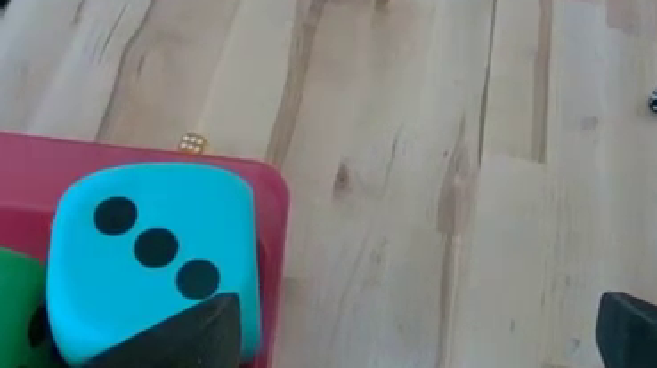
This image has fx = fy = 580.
Operator: So how far away from us is the point at (515,15) in this picture? Use a full sentence.
Robot: The camera sees the point at (515,15) at a depth of 42 centimetres.
Operator: Roughly how far is the point at (616,219) from the point at (419,114) in the actual scene? Use a full sentence.
Robot: The direct distance between the point at (616,219) and the point at (419,114) works out to 14 centimetres.
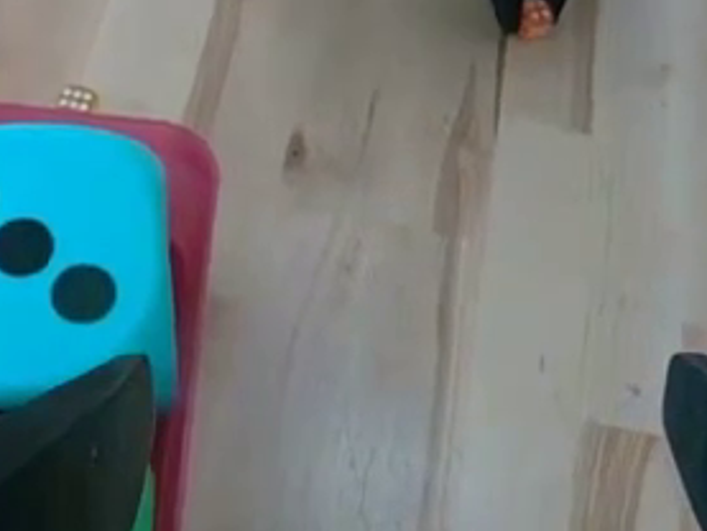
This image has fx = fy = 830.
Operator: So how far away from us is the point at (282,294) in this picture? Use a full sentence.
Robot: The camera sees the point at (282,294) at a depth of 32 centimetres.
Operator: Roughly how far is the point at (167,26) from the point at (90,297) in the actual scene? Use a full sentence.
Robot: The direct distance between the point at (167,26) and the point at (90,297) works out to 17 centimetres.
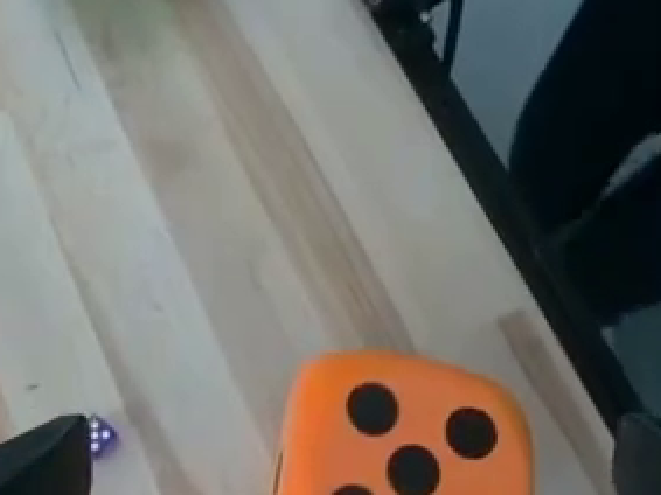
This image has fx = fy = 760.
Operator: So how far away from us is the point at (293,178) in this picture? Use a full sentence.
Robot: The camera sees the point at (293,178) at a depth of 36 centimetres.
Operator: Roughly how far is the point at (276,155) from the point at (339,29) in the actual scene? Use a full sentence.
Robot: The direct distance between the point at (276,155) and the point at (339,29) works out to 8 centimetres.
